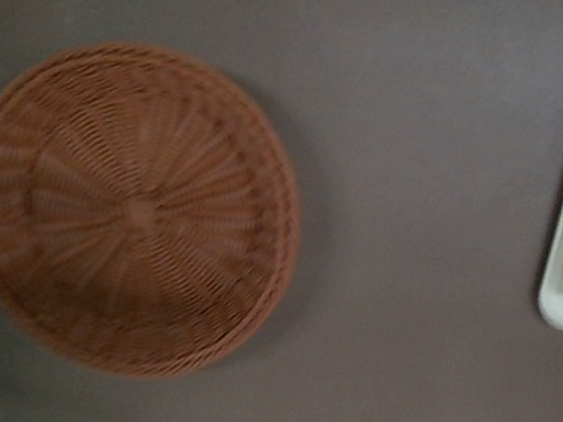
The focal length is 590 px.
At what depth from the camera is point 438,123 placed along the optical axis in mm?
540

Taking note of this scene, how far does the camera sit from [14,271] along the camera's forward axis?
21.26 inches

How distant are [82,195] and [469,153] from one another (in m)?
0.360

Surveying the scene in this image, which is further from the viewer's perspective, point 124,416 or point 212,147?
point 124,416

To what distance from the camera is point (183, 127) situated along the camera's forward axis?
1.754ft

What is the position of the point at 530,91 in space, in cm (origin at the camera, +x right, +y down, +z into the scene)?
(22.7, -10.9, 53.2)

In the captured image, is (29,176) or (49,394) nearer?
(29,176)

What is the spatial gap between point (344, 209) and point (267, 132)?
11.1 cm

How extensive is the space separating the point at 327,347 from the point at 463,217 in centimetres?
18.3

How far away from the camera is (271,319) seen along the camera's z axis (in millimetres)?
572

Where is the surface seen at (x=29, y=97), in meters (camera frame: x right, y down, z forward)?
(-0.211, -0.094, 0.511)

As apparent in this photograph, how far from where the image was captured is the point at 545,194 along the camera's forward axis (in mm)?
541

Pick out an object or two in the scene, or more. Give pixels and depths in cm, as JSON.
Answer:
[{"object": "basket", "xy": [129, 207], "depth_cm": 55.2}]

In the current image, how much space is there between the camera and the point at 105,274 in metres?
0.558

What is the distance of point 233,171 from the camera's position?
536 millimetres

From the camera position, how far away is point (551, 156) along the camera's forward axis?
536 millimetres

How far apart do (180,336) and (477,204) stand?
11.92 inches
